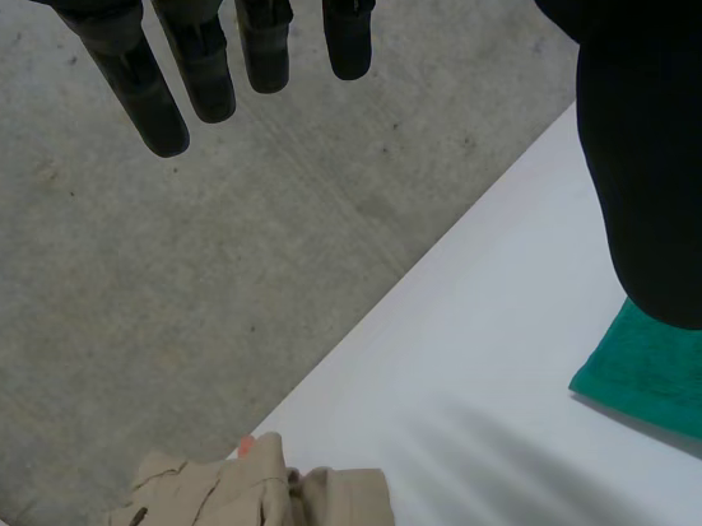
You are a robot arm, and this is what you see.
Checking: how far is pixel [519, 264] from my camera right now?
48.3 cm

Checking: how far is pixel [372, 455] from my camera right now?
40.7 cm

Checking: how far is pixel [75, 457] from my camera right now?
62.1 cm

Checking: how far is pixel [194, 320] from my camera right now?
65.6 cm

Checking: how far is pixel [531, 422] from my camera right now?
30.7 cm

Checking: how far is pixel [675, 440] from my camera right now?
23.4 cm

